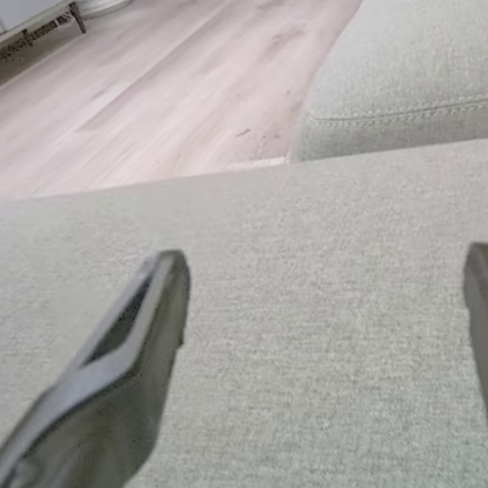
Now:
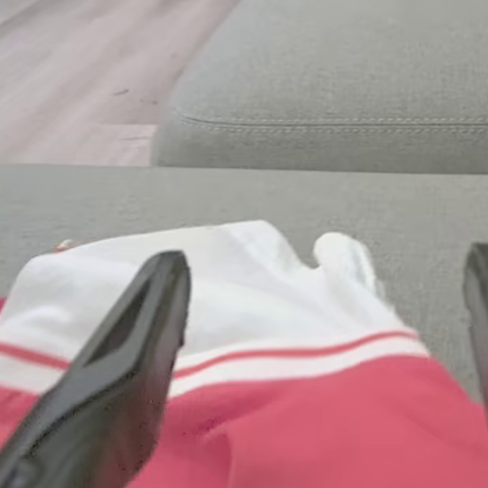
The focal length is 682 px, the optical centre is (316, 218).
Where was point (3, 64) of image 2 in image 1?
[132, 123]
